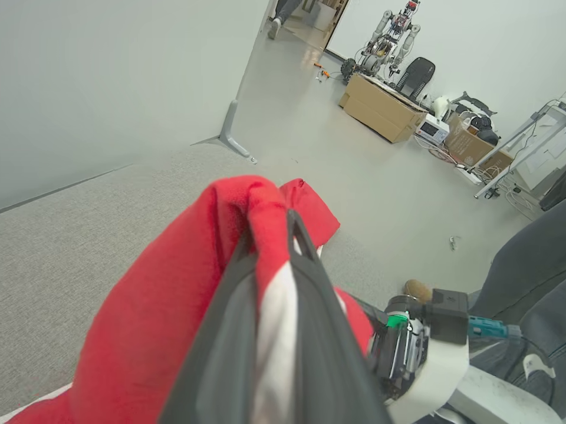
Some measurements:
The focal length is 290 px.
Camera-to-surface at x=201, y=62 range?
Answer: 82.2 centimeters
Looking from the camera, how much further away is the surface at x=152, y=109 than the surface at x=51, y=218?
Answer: 44.6 centimeters
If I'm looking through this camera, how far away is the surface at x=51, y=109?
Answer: 54.5 centimeters
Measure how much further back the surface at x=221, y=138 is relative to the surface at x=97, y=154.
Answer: 45.3 centimeters
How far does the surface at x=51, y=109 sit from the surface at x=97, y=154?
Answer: 18.2 centimeters
